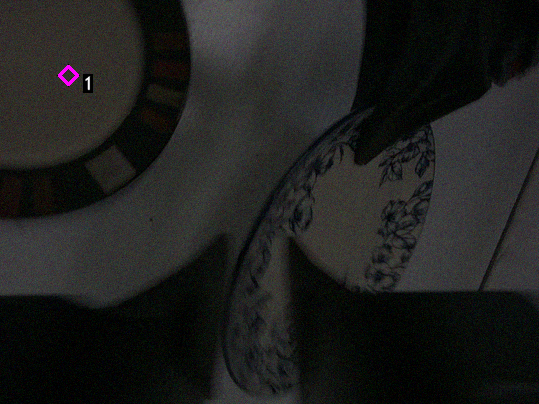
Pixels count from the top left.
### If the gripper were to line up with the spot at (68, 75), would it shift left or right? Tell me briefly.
My answer: left.

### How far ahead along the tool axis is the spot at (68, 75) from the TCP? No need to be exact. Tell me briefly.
13 cm or so.

